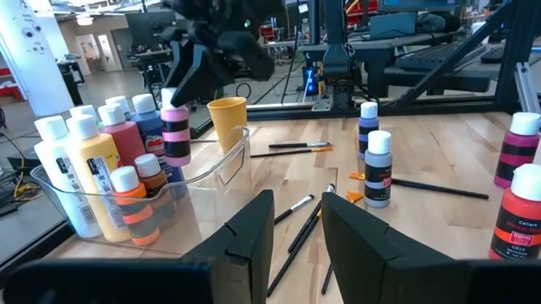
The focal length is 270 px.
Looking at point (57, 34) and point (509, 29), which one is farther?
point (57, 34)

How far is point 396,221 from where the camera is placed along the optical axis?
13.37 inches

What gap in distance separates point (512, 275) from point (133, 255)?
0.38m

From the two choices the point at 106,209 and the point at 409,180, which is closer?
the point at 106,209

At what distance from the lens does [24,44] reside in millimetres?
3287

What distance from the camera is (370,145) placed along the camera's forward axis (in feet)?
1.12

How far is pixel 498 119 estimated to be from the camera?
0.55m

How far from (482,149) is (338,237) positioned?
1.694 ft

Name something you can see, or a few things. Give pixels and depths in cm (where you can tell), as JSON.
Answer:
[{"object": "clear plastic box", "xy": [211, 169]}, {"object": "white cap", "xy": [169, 97], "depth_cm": 31.4}]

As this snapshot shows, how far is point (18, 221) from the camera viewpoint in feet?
6.71

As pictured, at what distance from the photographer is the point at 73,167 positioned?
0.33 metres

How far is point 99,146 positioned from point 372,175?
1.089 feet

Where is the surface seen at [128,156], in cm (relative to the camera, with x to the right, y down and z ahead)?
(-19.1, 0.3, 36.2)

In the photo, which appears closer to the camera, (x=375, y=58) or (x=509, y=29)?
(x=509, y=29)

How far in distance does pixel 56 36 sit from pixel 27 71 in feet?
2.94

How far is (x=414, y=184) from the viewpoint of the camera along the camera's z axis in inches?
15.60

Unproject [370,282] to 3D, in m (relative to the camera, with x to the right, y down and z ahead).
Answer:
(0.023, 0.030, 0.064)

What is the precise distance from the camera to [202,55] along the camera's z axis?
290 millimetres
